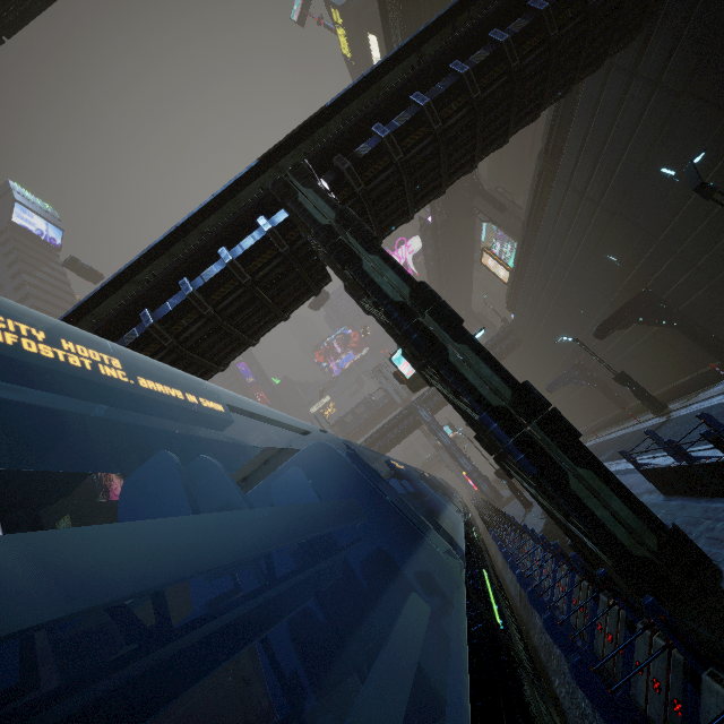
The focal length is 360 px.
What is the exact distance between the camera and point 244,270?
972cm

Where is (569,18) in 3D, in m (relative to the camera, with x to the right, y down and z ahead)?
(5.71, -9.45, 9.96)

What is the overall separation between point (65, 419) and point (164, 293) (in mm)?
8381

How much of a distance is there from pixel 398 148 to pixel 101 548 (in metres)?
10.7

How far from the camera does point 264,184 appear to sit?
10.1m

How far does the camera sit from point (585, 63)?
1125cm

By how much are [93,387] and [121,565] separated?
2.56ft

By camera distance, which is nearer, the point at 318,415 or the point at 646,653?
the point at 646,653

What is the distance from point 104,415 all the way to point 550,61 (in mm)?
13751

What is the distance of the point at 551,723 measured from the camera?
11.9ft

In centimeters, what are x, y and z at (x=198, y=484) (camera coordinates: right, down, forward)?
(-117, 88, 259)

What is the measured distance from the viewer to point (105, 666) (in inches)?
49.1

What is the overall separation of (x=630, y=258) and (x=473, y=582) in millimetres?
20607

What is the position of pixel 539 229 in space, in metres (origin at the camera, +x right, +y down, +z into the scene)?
(11.85, -8.90, 24.23)

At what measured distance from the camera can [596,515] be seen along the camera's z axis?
5.81 meters

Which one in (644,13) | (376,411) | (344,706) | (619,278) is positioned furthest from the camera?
(376,411)

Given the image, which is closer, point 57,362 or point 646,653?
point 57,362

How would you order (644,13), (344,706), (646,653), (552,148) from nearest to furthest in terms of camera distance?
(646,653)
(344,706)
(644,13)
(552,148)

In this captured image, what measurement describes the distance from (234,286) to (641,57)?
1623 centimetres

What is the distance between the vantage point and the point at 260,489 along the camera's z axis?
533 cm

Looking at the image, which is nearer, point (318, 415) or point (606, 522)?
point (606, 522)

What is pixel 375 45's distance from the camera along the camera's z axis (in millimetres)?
42844

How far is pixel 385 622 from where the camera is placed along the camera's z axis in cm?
440
